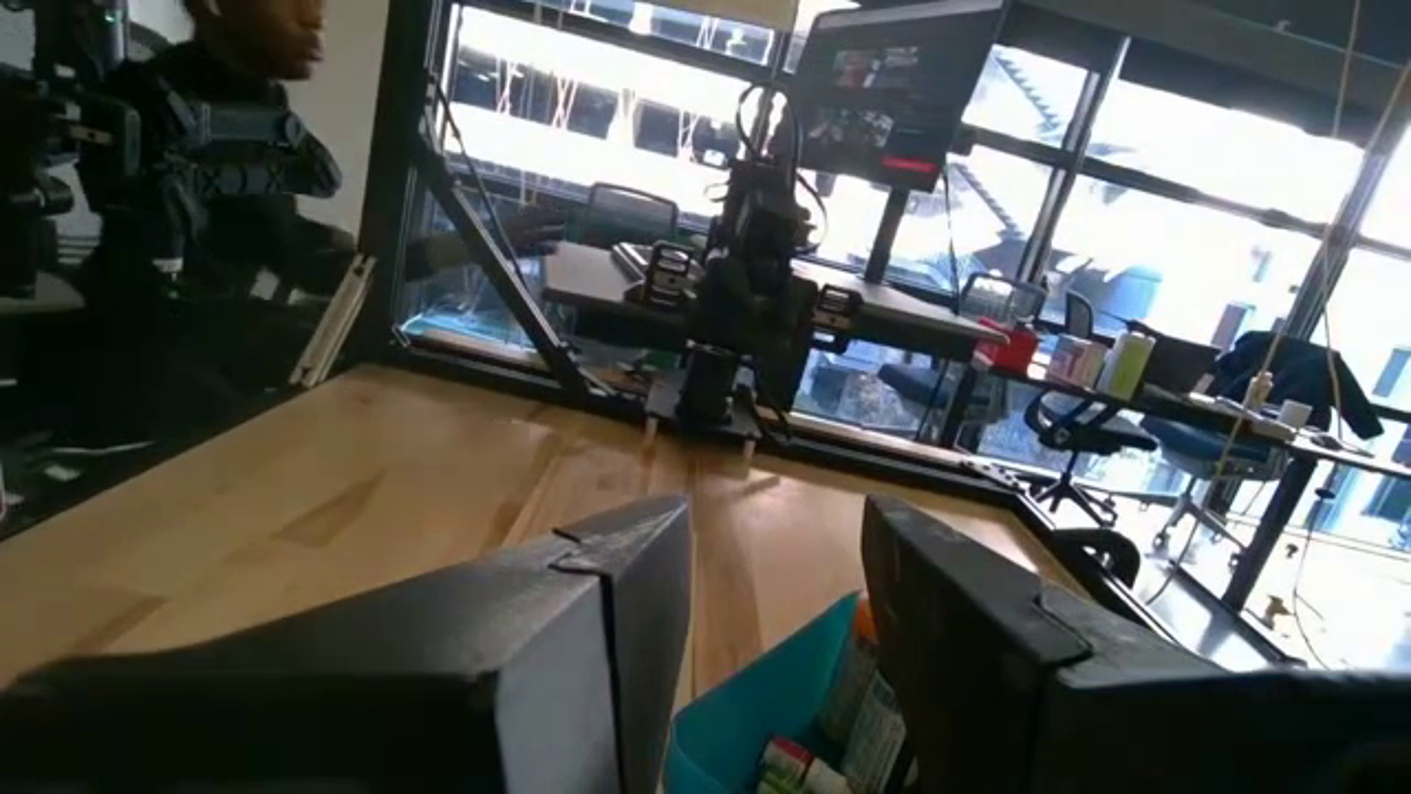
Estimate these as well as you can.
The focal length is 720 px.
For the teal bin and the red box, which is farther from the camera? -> The red box
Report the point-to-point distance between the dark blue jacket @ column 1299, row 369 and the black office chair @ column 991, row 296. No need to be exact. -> Approximately 126 cm
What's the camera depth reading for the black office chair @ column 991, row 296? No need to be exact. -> Approximately 346 cm
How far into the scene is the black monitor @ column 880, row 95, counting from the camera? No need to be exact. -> Approximately 131 cm
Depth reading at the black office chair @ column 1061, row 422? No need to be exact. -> Approximately 291 cm
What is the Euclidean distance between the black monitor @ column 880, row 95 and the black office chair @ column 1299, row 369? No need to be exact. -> Approximately 266 cm
